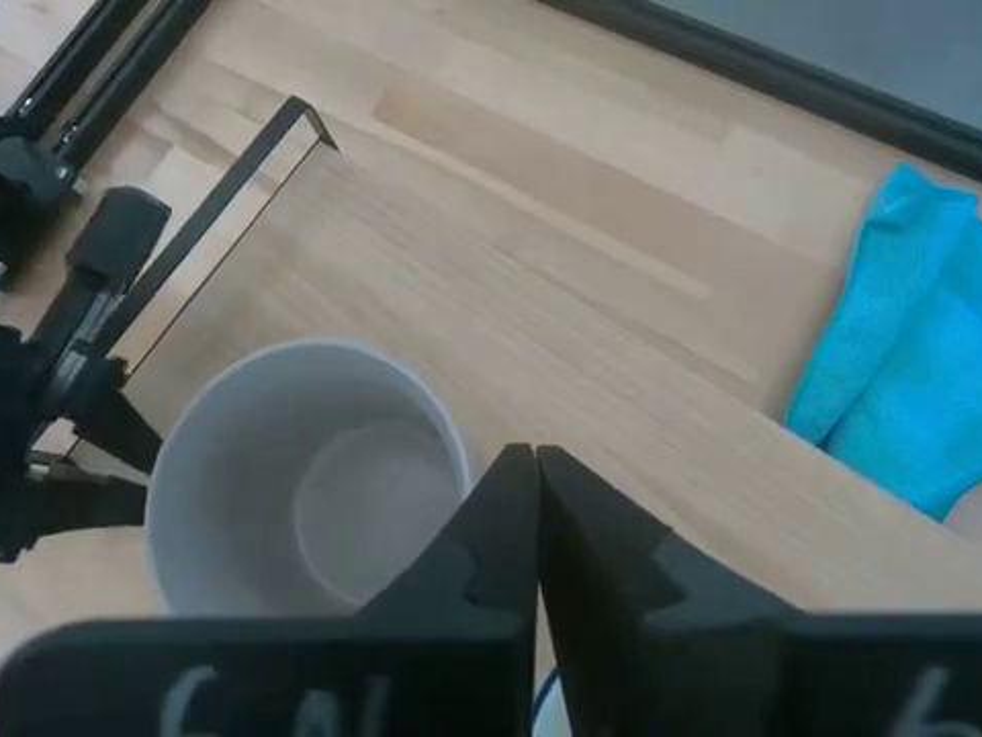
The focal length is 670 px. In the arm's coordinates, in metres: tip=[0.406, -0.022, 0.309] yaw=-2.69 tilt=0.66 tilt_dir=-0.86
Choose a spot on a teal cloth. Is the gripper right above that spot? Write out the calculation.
Teal cloth: at (915, 406)
Going straight down, the gripper lands at: (608, 536)
Offset right in the image ≈ 0.174 m
Offset up in the image ≈ 0.069 m
Image right, in the arm's axes = (cos(yaw), sin(yaw)) = (cos(-2.69), sin(-2.69)) = (-0.900, -0.436)
Image up, in the arm's axes = (-sin(yaw), cos(yaw)) = (0.436, -0.900)
Move = offset right * image right + offset up * image up = 0.174 * (-0.900, -0.436) + 0.069 * (0.436, -0.900) = (-0.127, -0.138) m
New position = tip + move = (0.406, -0.022) + (-0.127, -0.138) = (0.279, -0.160) m
Distance to move = sqrt((-0.127)^2 + (-0.138)^2) = 0.188 m
Lined up (within 0.02 m)? 0.188 >= 0.02, so no
